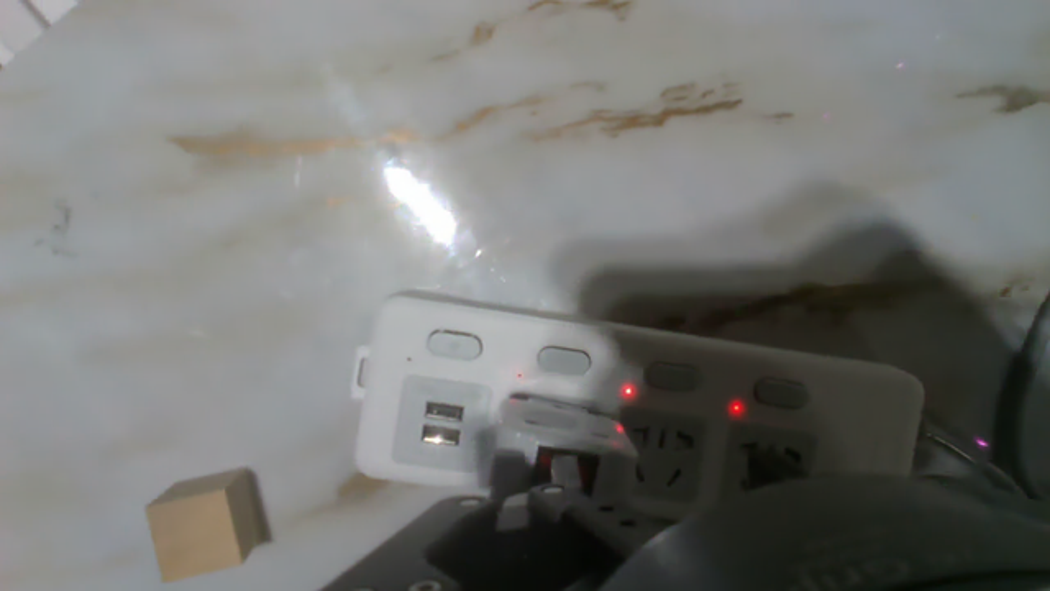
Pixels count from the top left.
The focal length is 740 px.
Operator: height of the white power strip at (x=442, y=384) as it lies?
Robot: ~8.6cm
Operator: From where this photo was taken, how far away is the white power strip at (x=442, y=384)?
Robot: ~27.8cm
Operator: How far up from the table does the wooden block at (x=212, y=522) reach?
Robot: ~3.0cm
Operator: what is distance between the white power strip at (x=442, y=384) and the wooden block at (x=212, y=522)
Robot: ~10.0cm
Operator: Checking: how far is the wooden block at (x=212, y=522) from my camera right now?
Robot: ~27.8cm
